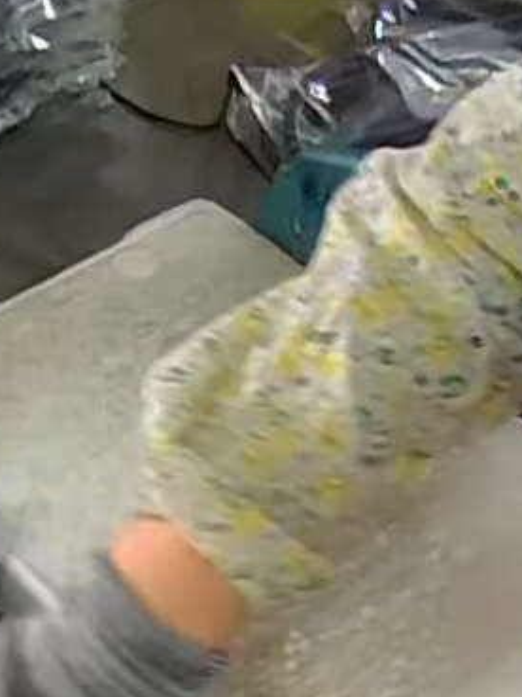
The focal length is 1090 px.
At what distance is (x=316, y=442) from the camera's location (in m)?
0.36

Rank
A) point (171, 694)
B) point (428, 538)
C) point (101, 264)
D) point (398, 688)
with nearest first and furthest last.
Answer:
point (171, 694) < point (398, 688) < point (428, 538) < point (101, 264)

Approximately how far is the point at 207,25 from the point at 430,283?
758 mm

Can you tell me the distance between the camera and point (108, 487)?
0.58 metres

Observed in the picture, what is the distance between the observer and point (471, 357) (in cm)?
37.1

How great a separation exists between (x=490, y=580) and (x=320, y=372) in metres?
0.24

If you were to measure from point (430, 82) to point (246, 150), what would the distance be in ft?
0.58

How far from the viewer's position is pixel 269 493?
359 mm

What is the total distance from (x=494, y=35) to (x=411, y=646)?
68.2 centimetres

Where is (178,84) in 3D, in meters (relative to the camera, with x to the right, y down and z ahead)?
(-0.079, -0.255, 1.032)

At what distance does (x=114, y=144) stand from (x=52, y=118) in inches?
2.40

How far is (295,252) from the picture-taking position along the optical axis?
0.74m

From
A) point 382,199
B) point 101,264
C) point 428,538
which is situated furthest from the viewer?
point 101,264

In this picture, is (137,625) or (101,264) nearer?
(137,625)

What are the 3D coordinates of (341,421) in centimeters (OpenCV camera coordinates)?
(2.7, 2.4, 36.4)

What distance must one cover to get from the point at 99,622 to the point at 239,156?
0.61 meters

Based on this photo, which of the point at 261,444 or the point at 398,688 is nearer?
the point at 261,444

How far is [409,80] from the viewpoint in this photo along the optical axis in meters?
0.94

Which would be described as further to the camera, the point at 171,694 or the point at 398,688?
the point at 398,688

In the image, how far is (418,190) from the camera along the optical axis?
1.208ft

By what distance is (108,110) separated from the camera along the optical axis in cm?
93.3

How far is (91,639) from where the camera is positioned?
349 mm

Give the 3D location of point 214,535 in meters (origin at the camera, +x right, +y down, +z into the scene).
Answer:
(-0.015, 0.058, 0.344)
